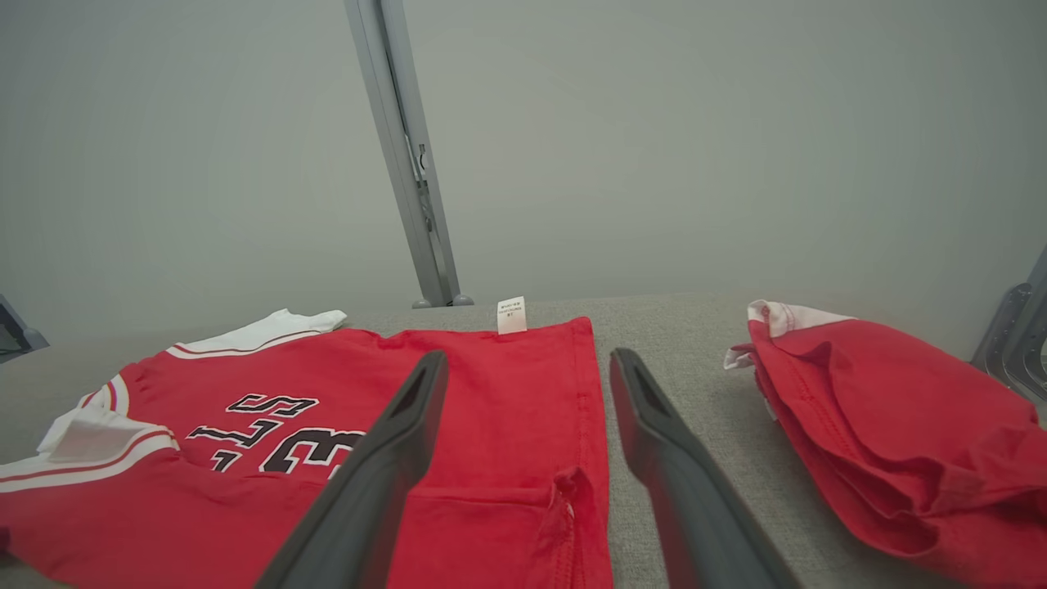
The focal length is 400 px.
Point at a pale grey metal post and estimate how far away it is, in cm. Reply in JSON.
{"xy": [412, 197], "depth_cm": 68.6}
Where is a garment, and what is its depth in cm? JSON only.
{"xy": [918, 440], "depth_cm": 17.3}
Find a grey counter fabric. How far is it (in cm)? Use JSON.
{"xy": [677, 328], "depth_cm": 36.6}
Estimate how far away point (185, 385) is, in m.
0.340
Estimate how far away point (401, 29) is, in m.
0.565
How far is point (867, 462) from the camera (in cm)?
17.7
